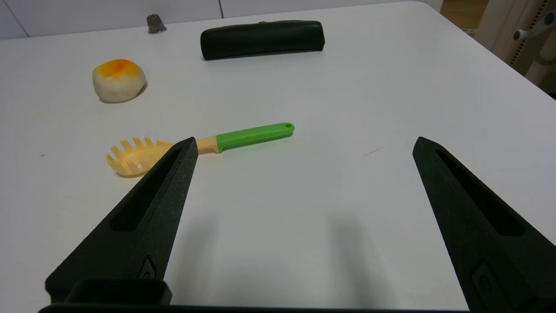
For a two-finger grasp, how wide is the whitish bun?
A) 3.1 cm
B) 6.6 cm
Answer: B
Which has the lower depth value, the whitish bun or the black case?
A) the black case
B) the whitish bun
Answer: B
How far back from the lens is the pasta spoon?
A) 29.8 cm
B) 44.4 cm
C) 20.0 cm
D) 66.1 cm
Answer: A
